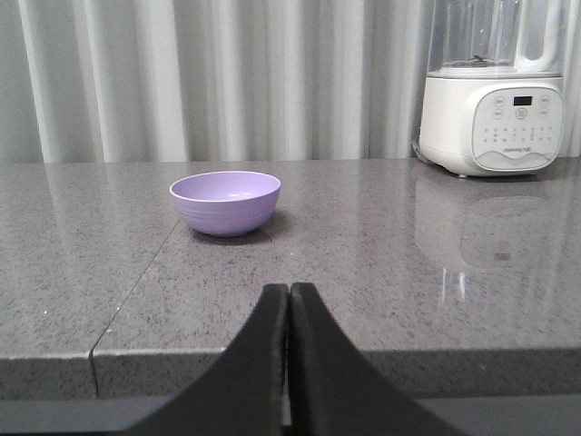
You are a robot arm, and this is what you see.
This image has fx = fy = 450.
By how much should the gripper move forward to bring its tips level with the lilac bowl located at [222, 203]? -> 356 millimetres.
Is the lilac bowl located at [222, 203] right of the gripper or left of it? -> Left.
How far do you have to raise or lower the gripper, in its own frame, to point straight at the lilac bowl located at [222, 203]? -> Down: 106 millimetres.
